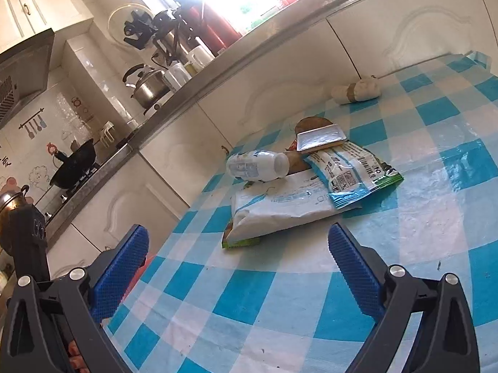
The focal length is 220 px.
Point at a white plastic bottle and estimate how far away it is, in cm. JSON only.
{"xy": [266, 166], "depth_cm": 26.5}
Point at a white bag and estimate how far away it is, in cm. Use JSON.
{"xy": [288, 202], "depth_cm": 23.3}
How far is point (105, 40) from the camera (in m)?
1.024
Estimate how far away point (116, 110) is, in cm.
109.6
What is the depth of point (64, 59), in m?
0.997
